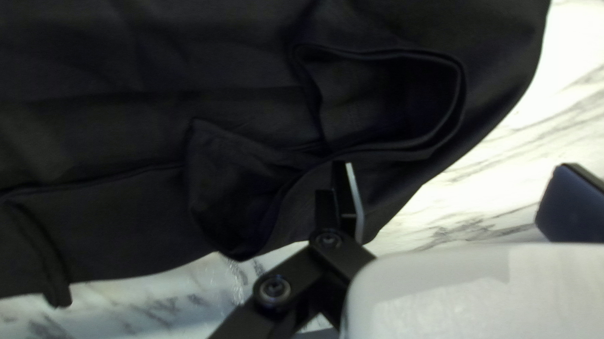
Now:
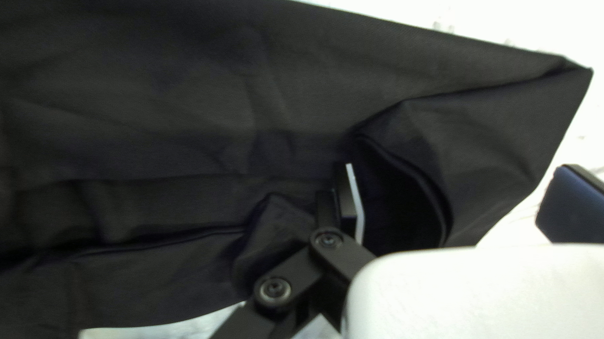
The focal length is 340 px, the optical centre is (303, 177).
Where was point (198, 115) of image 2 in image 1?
[55, 19]
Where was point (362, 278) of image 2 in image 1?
on the gripper
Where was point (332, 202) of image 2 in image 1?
on the gripper
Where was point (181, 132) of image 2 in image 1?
[48, 44]
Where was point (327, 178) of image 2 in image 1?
[246, 88]
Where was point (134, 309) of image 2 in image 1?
[111, 259]
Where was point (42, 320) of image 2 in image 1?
[17, 266]
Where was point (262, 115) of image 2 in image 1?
[127, 11]
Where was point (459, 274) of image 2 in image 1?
on the gripper
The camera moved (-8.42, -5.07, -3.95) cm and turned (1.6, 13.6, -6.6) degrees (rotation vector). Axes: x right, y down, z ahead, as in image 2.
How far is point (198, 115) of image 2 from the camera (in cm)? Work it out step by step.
In image 1: (55, 19)
Lens distortion: small
Corrected for the turn = (55, 19) rotated by (-1.6, -13.6, 6.6) degrees = (-65, -44)
Disparity in x = -65 - 198 = -263 px
Pixels from centre = -65 - 303 = -368 px
Depth = (focal length * move right - pixels from centre * move ahead) / disparity = (340 * (-8.42) - (-368) * (-3.95)) / (-263) = (-2862.8 - 1453.6) / (-263) = -4316.4 / (-263) = 16.4 cm
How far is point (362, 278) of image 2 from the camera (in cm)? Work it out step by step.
In image 1: it moves with the camera, so can't triangulate
Estimated depth: about 7.4 cm
